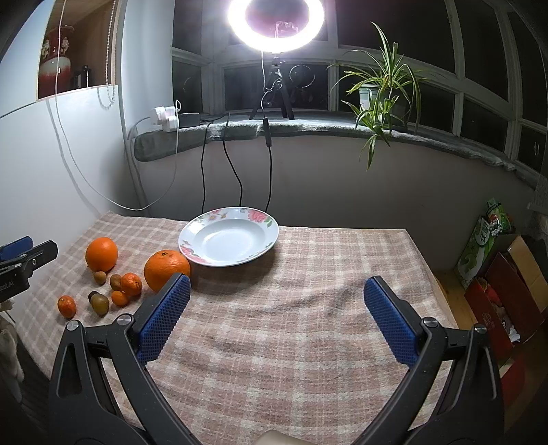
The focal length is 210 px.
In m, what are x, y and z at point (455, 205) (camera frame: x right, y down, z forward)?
(0.540, -0.033, 0.461)

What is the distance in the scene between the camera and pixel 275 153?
49.1 centimetres

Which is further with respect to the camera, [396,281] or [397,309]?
[396,281]

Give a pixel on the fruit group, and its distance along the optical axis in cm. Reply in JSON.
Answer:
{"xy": [116, 284], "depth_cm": 25.5}

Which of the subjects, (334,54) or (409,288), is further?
(334,54)

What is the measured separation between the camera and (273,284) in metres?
0.297

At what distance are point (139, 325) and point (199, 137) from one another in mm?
520

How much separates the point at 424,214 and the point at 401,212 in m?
0.081

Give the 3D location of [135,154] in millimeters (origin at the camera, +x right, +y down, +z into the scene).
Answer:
(-440, -196, 537)

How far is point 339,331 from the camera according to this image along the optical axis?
219mm

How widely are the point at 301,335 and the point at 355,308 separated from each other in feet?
0.269

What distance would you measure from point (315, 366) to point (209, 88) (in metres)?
1.343

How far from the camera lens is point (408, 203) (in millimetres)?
493

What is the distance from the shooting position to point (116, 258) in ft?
1.044

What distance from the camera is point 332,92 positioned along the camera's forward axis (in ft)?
3.284

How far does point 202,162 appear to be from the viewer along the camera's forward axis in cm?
52.9

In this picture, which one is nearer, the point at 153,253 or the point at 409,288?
the point at 409,288

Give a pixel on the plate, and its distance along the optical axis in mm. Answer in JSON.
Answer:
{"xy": [192, 255], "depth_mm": 311}

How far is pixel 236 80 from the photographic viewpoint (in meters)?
1.082
